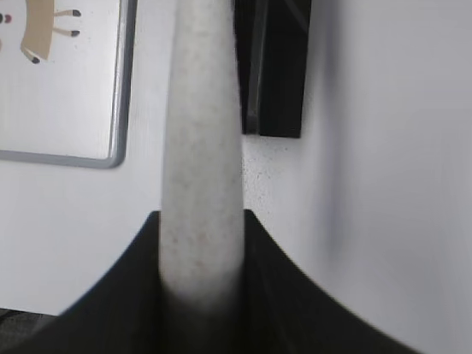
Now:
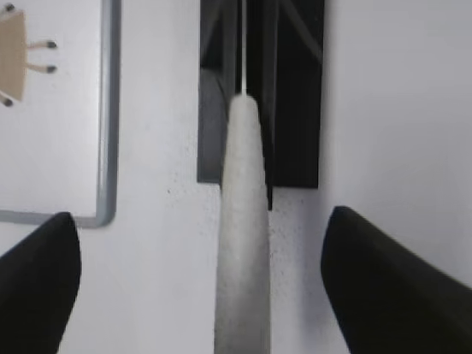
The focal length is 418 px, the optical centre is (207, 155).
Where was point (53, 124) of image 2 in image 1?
[74, 80]
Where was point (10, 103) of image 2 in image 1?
[37, 61]
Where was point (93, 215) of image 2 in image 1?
[104, 156]
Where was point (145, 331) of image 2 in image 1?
hidden
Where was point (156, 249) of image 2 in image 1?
[159, 190]
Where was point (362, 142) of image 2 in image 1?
[337, 101]
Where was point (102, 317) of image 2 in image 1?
[110, 249]
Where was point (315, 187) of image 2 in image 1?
[298, 138]
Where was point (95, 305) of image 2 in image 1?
[104, 239]
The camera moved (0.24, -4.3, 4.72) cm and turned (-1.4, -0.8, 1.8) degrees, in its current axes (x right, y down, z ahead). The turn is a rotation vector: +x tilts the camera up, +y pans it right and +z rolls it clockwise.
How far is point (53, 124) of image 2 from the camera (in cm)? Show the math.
In image 1: (74, 80)
Lens distortion: small
With the camera's turn undone = (74, 80) rotated by (1.4, 0.8, -1.8) degrees = (77, 74)
Parallax in y = 74 - 124 = -50 px
Pixels from centre = 74 - 155 = -81 px
Depth = (focal length * move down - pixels from centre * move ahead) / parallax = (418 * (-4.3) - (-81) * 4.72) / (-50) = (-1797.4 - (-382.32)) / (-50) = -1415.08 / (-50) = 28.3 cm
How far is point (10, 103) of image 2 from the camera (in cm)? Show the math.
In image 1: (37, 61)
Lens distortion: small
With the camera's turn undone = (37, 61) rotated by (1.4, 0.8, -1.8) degrees = (40, 56)
Parallax in y = 56 - 103 = -47 px
Pixels from centre = 56 - 155 = -99 px
Depth = (focal length * move down - pixels from centre * move ahead) / parallax = (418 * (-4.3) - (-99) * 4.72) / (-47) = (-1797.4 - (-467.28)) / (-47) = -1330.12 / (-47) = 28.3 cm
